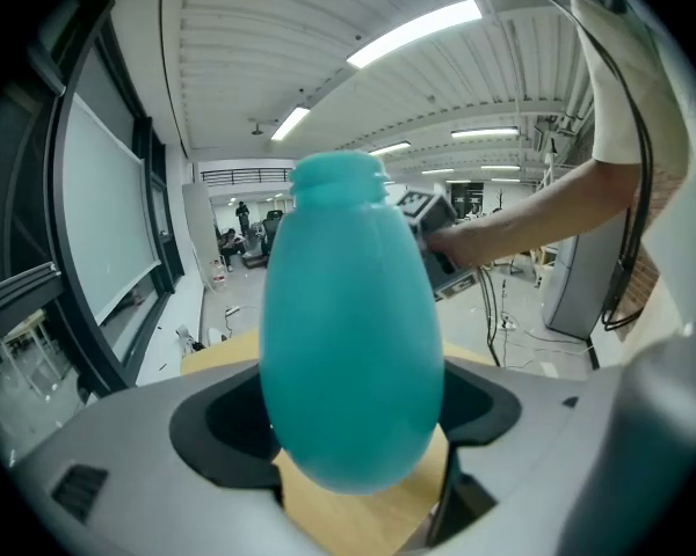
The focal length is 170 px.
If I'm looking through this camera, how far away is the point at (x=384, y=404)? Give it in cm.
About 6.1 centimeters from the camera.
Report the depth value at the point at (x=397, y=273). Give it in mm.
About 67 millimeters.
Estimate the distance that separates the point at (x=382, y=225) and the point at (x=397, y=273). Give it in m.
Approximately 0.021 meters.
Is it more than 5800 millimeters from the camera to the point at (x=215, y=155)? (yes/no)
No.
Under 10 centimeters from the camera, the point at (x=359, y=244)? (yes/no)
Yes.
